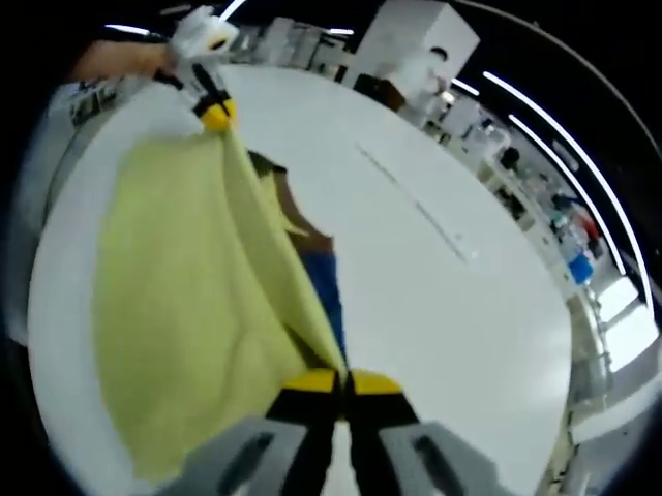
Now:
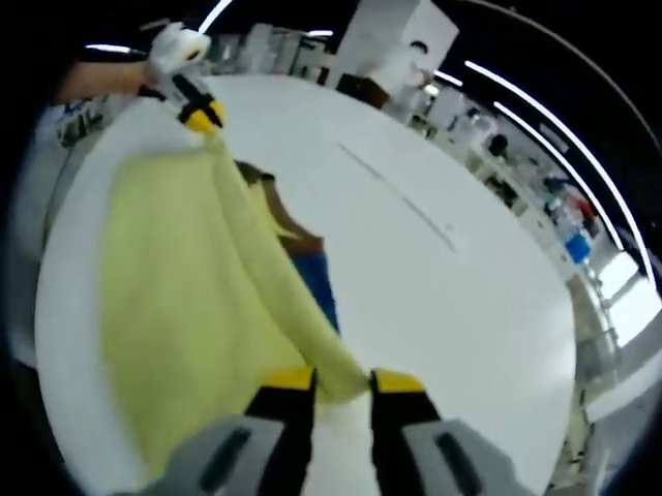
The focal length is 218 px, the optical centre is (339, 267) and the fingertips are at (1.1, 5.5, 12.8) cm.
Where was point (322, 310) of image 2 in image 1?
[327, 311]
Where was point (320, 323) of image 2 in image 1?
[324, 325]
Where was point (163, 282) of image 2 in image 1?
[161, 272]
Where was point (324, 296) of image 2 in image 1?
[330, 297]
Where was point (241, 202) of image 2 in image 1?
[251, 194]
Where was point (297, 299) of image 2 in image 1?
[303, 298]
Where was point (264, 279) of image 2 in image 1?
[270, 275]
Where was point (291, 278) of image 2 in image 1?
[298, 276]
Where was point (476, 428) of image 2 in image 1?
[457, 432]
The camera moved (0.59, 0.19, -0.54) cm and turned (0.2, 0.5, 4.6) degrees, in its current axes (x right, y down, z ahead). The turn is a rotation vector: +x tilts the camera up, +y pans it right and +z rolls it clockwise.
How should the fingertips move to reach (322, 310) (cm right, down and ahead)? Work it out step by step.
In image 1: (327, 311)
Lens distortion: small
With the camera's turn undone = (327, 311) rotated by (-0.2, -0.5, -4.6) degrees = (329, 313)
Parallax in x = 329 - 322 = 7 px, too small to triangulate
Depth ≈ 16.5 cm
Right of the camera = (x - centre x) * depth / focal length = (322 - 339) * 16.5 / 218 = -1.3 cm
Down from the camera = (y - centre y) * depth / focal length = (310 - 267) * 16.5 / 218 = 3.3 cm
Offset = (right, down, depth) - fingertips = (-1.3, 3.3, 16.5) - (1.1, 5.5, 12.8) = (-2.4, -2.2, 3.7) cm
Between the fingers? no
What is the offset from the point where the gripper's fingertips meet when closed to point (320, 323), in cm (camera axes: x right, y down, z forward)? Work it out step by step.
In image 1: (324, 325)
Lens distortion: small
With the camera's turn undone = (324, 325) rotated by (-0.2, -0.5, -4.6) degrees = (327, 327)
Parallax in x = 327 - 320 = 7 px, too small to triangulate
Depth ≈ 13.6 cm
Right of the camera = (x - centre x) * depth / focal length = (320 - 339) * 13.6 / 218 = -1.2 cm
Down from the camera = (y - centre y) * depth / focal length = (323 - 267) * 13.6 / 218 = 3.5 cm
Offset = (right, down, depth) - fingertips = (-1.2, 3.5, 13.6) - (1.1, 5.5, 12.8) = (-2.3, -2.0, 0.8) cm
Between the fingers? no
